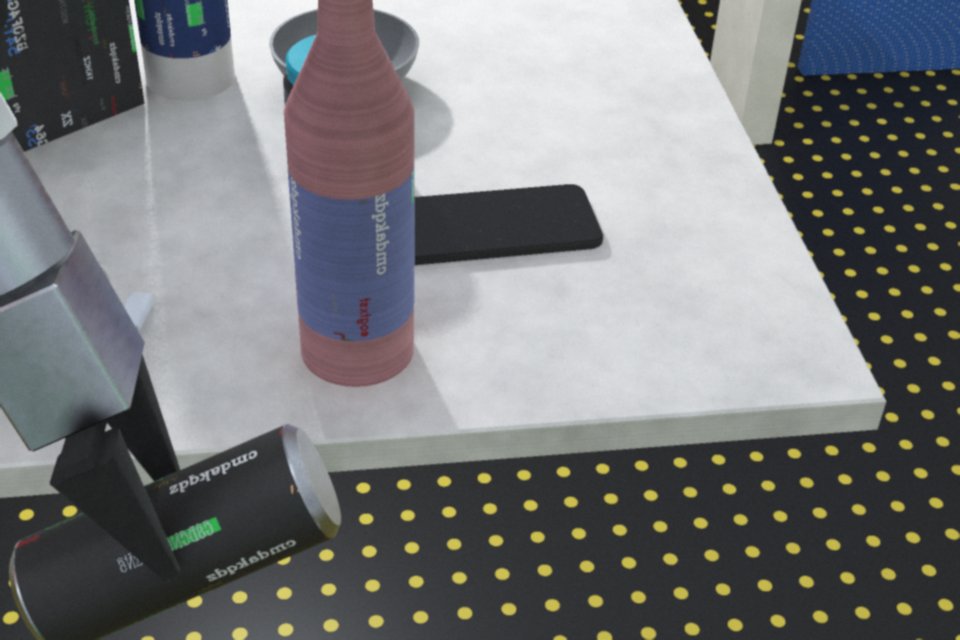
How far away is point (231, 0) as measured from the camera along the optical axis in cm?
126.9

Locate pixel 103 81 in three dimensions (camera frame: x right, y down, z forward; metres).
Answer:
(-0.304, -0.192, 1.086)

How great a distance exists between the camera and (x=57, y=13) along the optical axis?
1025 mm

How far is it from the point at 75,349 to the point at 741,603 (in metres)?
1.38

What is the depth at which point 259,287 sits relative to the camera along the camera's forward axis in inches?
37.42

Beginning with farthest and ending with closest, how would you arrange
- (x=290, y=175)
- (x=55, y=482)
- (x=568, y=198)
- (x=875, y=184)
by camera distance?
(x=875, y=184), (x=568, y=198), (x=290, y=175), (x=55, y=482)

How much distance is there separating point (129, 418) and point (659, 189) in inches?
22.61

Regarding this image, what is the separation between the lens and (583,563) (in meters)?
1.79

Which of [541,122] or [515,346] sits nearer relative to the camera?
[515,346]

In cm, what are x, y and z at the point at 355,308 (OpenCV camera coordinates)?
(-7.7, -0.7, 83.3)

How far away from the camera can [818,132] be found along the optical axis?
2614 mm

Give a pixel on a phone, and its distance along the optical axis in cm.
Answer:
(503, 224), 100.2 cm

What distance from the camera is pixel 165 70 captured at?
1.12 meters

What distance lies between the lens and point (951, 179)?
2506mm

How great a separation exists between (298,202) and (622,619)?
1.07 m

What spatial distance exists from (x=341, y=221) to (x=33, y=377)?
30.4 centimetres

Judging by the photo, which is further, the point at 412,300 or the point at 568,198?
the point at 568,198

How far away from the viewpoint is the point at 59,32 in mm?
1034
